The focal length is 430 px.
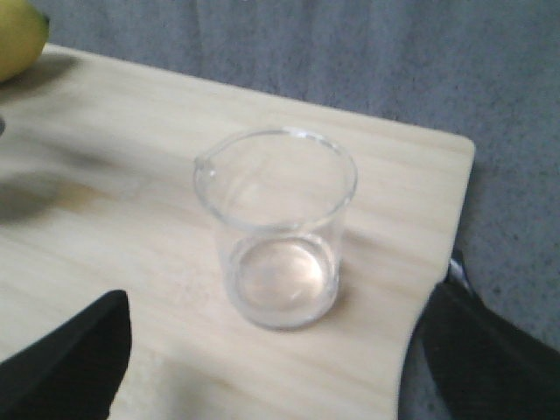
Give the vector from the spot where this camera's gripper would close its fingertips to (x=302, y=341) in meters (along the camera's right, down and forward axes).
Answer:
(0.006, 0.018, 0.035)

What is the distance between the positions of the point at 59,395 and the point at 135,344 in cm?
3.5

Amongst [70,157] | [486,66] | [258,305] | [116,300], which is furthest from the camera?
[486,66]

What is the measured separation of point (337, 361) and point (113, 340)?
7.8cm

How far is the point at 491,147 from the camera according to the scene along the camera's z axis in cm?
25.9

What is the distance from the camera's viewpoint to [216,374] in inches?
5.70

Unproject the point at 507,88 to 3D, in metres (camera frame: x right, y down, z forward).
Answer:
(0.159, -0.080, 0.307)

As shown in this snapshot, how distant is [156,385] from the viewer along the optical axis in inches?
5.61

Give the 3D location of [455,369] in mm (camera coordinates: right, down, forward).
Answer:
(40, 39, 100)

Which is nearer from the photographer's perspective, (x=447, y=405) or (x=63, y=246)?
(x=447, y=405)

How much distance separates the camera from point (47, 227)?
7.63 inches

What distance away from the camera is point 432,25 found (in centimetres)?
38.7

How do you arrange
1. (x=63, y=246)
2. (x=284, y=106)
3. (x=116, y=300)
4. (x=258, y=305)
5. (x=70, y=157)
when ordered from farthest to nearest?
(x=284, y=106), (x=70, y=157), (x=63, y=246), (x=258, y=305), (x=116, y=300)

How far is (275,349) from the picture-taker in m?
0.151

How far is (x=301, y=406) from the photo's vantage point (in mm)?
137

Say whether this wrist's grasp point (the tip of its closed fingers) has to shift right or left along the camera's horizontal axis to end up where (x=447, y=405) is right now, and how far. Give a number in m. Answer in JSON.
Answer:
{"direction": "right", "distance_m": 0.039}

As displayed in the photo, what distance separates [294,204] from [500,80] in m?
0.212

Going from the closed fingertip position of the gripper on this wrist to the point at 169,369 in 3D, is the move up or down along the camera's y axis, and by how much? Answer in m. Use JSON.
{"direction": "down", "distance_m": 0.025}

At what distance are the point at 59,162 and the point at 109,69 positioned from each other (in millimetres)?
99

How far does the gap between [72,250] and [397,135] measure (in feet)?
0.570

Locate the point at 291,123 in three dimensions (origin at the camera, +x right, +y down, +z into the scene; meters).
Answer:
(0.005, -0.045, 0.250)

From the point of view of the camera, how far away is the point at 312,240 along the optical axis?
0.559ft

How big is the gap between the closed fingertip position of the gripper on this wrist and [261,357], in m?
0.039

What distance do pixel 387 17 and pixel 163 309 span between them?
0.348 m

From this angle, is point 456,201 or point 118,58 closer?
point 456,201

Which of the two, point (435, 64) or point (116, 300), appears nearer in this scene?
point (116, 300)

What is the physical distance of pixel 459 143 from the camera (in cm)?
23.3
